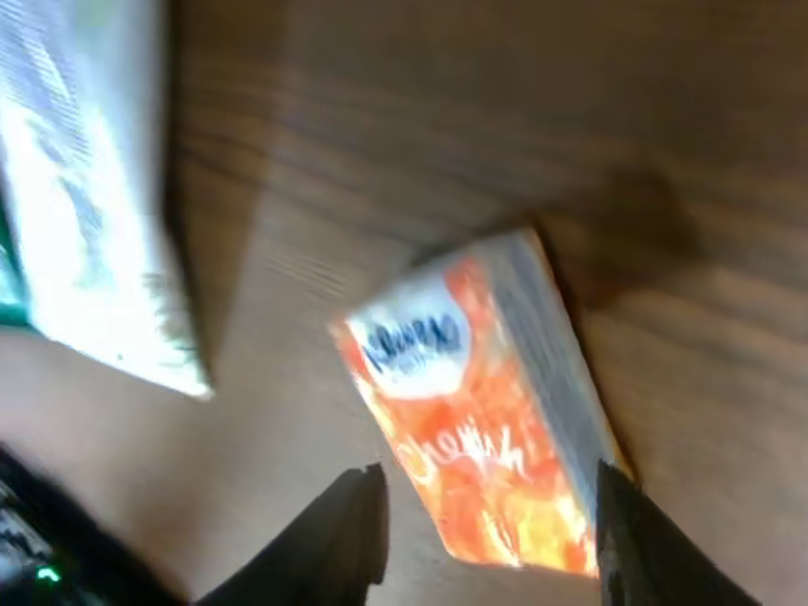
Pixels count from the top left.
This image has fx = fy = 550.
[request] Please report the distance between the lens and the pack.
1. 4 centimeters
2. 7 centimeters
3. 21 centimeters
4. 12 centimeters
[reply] 4.
